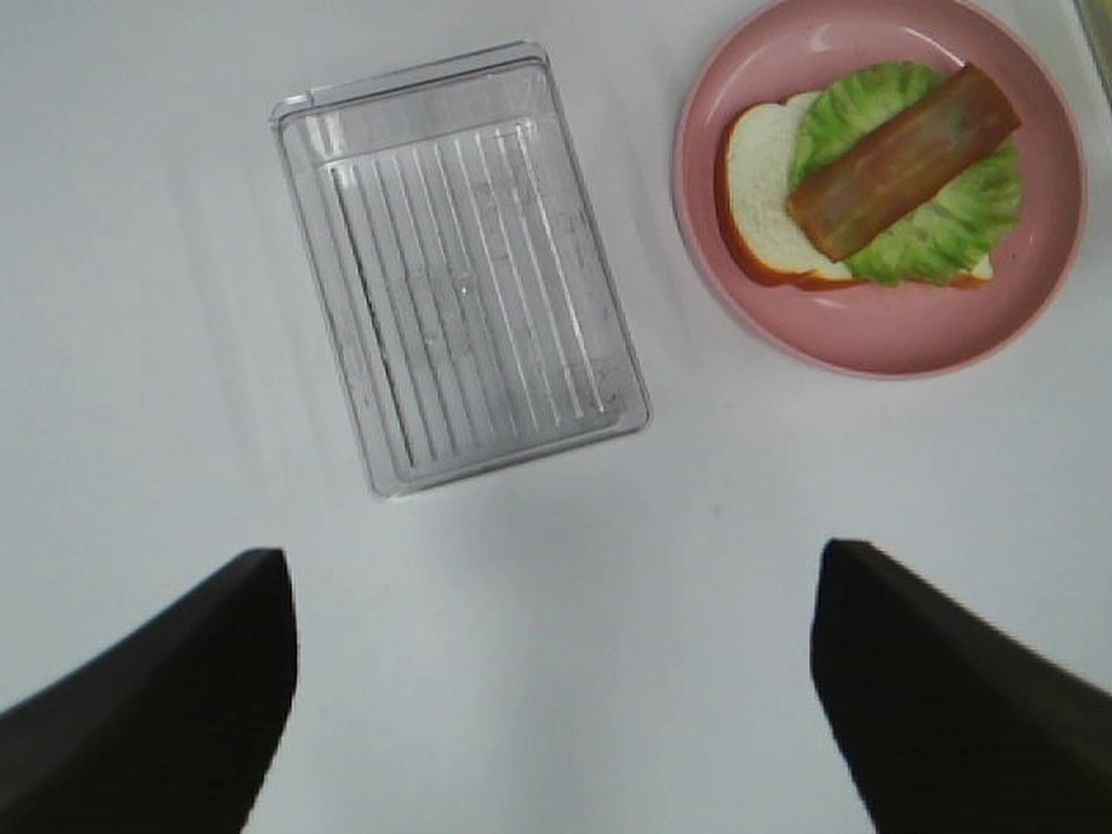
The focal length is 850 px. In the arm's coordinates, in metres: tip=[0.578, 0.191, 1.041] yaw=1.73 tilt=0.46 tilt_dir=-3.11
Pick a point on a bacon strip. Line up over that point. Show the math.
Bacon strip: at (959, 122)
Spot straight below the gripper: (500, 500)
Gap right in the picture ≈ 0.223 m
Gap up in the picture ≈ 0.191 m
Picture right, in the arm's axes = (cos(yaw), sin(yaw)) = (cos(1.73), sin(1.73)) = (-0.159, 0.987)
Picture up, in the arm's axes = (-sin(yaw), cos(yaw)) = (-0.987, -0.159)
Move = gap right × picture right + gap up × picture up = 0.223 × (-0.159, 0.987) + 0.191 × (-0.987, -0.159) = (-0.224, 0.190) m
New position = tip + move = (0.578, 0.191) + (-0.224, 0.190) = (0.354, 0.381) m
Distance to move = √((-0.224)² + 0.190²) = 0.294 m
Lined up to begin with (within 0.02 m)? 0.294 ≥ 0.02, so no
